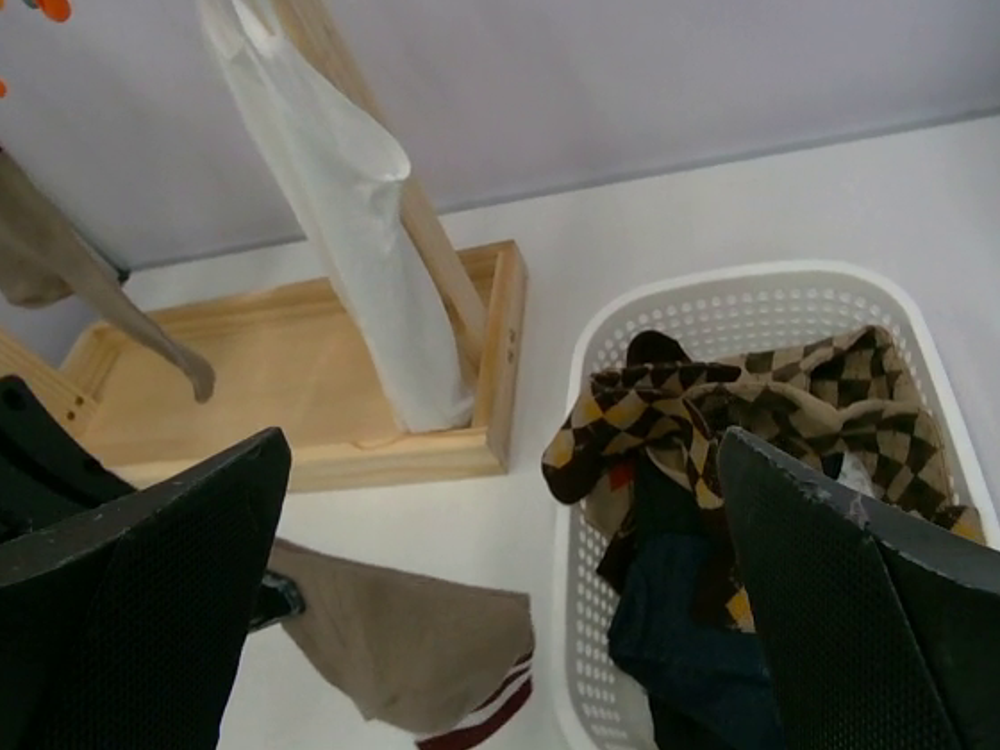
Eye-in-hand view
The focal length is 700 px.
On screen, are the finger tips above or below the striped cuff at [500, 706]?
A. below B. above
B
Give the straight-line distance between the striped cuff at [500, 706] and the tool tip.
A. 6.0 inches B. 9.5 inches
A
